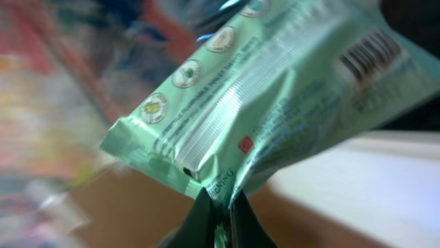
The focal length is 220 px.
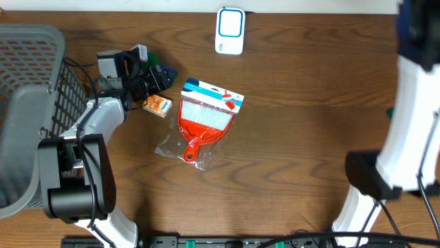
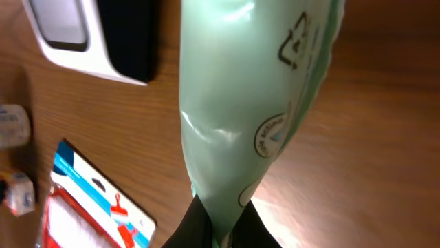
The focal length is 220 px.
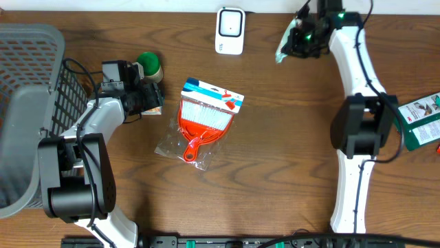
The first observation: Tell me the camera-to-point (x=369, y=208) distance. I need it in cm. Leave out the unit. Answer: 62.6
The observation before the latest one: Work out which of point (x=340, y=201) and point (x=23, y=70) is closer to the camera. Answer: point (x=340, y=201)
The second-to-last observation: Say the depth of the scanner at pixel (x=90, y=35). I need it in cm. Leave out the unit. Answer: 16.4
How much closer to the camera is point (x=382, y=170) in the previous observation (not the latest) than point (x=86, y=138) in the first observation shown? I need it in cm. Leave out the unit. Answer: 72.0
